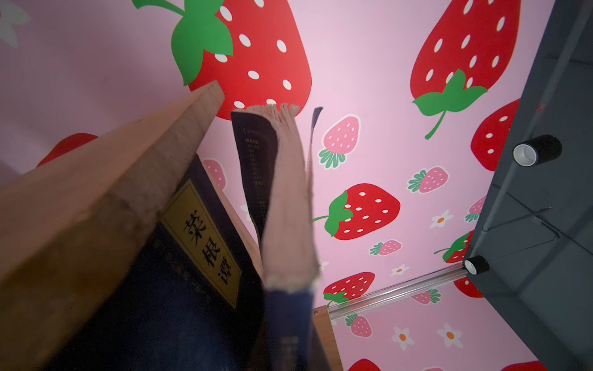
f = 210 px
- the spot at pixel 334,212 further than 100 cm from cam
[a] No
[b] Yes
- [a] No
- Is the spot at pixel 471,37 nearer the camera than the spot at pixel 409,339, or is it the reverse?
[a] the spot at pixel 471,37
[b] the spot at pixel 409,339
- [a] the spot at pixel 471,37
- Which object, the spot at pixel 521,57 or the spot at pixel 207,115, has more distance to the camera?
[a] the spot at pixel 521,57
[b] the spot at pixel 207,115
- [a] the spot at pixel 521,57
- From the camera's point of view, is the spot at pixel 426,124 more than 19 cm away?
[a] Yes
[b] No
- [a] Yes
